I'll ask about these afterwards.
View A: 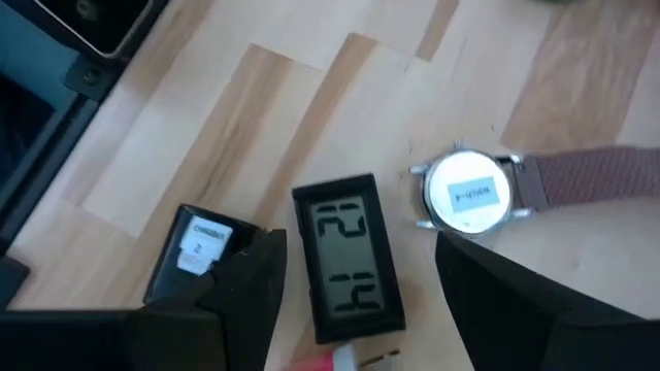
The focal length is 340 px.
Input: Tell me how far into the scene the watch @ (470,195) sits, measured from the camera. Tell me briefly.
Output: The camera is 13.8 centimeters from the watch @ (470,195).
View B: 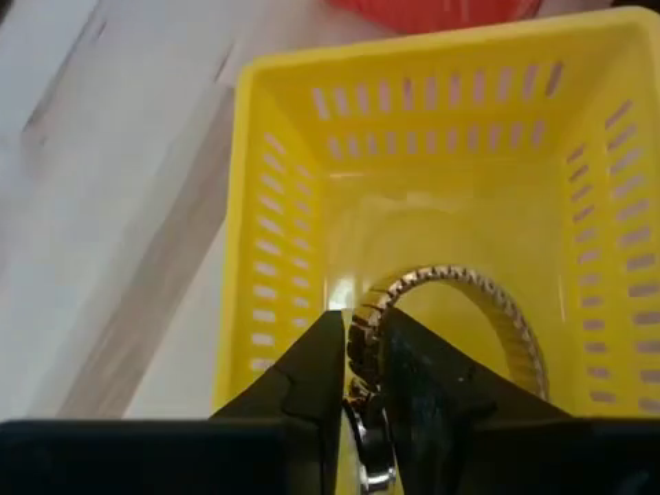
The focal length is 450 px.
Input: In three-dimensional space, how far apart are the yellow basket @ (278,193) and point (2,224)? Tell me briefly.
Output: It comes to 16.3 centimeters.
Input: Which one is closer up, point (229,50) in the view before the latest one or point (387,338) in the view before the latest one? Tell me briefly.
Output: point (387,338) in the view before the latest one
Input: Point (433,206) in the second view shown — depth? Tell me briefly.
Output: Depth: 16.7 centimeters.
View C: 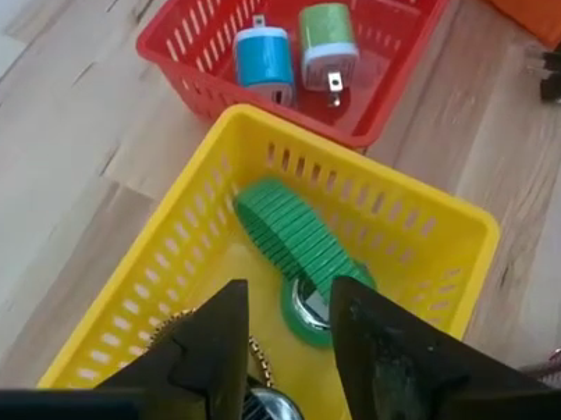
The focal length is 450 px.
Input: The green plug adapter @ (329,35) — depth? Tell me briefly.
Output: Close to 23.0 centimeters.
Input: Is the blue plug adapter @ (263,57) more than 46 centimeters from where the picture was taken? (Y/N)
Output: N
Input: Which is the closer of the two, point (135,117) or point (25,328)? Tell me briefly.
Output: Point (25,328), by the look of it.
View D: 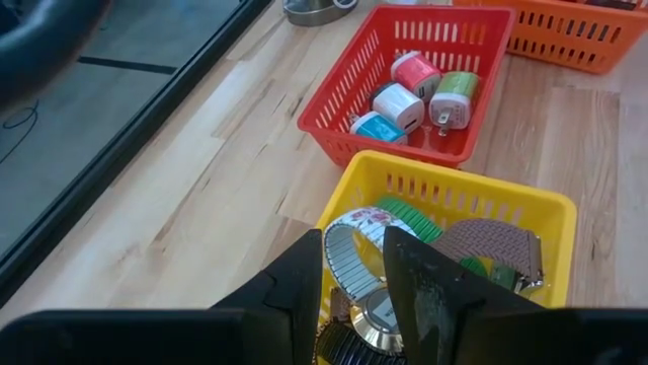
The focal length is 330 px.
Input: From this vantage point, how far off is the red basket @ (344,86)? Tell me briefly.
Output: About 26.3 centimeters.
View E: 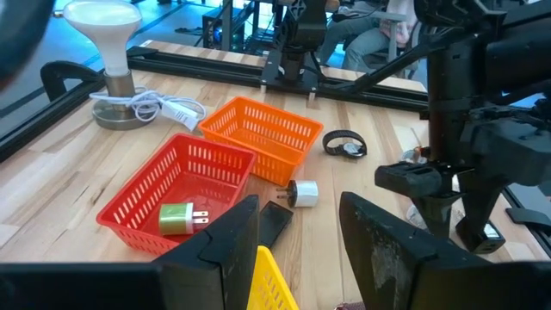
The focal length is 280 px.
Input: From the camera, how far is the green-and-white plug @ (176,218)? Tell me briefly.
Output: The depth is 29.6 centimeters.
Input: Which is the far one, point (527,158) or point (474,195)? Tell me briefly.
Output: It's point (474,195).
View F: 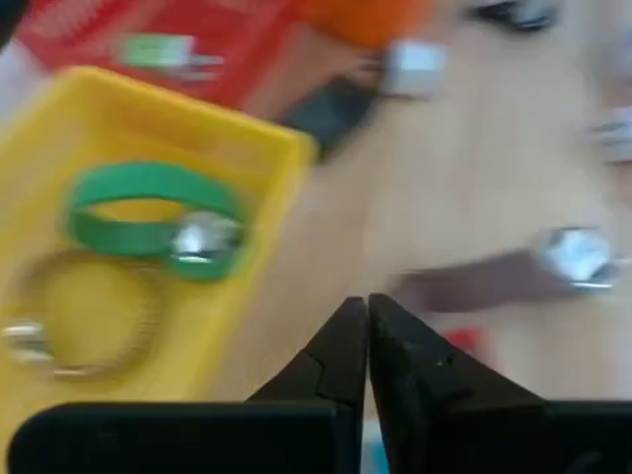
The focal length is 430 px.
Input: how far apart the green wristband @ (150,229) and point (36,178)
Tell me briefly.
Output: 5.0 centimeters
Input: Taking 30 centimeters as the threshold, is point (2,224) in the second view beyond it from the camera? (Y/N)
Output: N
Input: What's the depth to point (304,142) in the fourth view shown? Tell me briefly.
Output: Somewhere near 29.3 centimeters.
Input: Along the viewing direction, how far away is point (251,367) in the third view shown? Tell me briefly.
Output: Estimated at 18.8 centimeters.
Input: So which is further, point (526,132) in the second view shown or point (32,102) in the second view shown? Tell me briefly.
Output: That would be point (32,102) in the second view shown.
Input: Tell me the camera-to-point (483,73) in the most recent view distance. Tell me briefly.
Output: Depth: 31.1 centimeters.
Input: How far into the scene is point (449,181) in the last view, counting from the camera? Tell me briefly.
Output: Somewhere near 25.2 centimeters.
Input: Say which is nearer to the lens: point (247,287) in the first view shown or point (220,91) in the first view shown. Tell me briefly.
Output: I'd say point (247,287) in the first view shown.
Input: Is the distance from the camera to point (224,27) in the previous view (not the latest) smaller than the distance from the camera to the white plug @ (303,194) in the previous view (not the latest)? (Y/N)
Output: N
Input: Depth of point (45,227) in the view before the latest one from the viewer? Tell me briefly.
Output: Depth: 30.1 centimeters.
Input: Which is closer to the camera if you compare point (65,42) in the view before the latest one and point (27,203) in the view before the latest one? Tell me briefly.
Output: point (27,203) in the view before the latest one
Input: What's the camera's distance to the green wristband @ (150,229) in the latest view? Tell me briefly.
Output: I'd estimate 19.7 centimeters.
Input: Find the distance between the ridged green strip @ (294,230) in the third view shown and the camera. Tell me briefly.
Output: The camera is 18.0 centimeters from the ridged green strip @ (294,230) in the third view shown.
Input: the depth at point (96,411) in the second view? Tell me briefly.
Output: The depth is 18.2 centimeters.
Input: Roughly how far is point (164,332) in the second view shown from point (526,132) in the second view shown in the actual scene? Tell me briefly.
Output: Straight line: 15.7 centimeters.
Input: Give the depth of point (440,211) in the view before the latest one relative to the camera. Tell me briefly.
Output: Close to 27.5 centimeters.
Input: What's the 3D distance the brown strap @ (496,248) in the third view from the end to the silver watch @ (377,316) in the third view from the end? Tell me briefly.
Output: Around 6.3 centimeters.
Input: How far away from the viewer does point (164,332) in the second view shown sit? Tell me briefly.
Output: About 18.3 centimeters.
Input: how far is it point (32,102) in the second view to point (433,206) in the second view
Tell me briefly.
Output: Close to 21.4 centimeters.
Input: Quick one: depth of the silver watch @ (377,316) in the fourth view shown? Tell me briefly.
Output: Depth: 15.8 centimeters.
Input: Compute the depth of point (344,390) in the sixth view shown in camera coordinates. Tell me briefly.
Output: About 6.0 centimeters.
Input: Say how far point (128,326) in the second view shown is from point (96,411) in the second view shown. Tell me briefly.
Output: About 3.7 centimeters, straight-line.
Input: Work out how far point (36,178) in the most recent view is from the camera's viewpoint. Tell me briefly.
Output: About 18.4 centimeters from the camera.
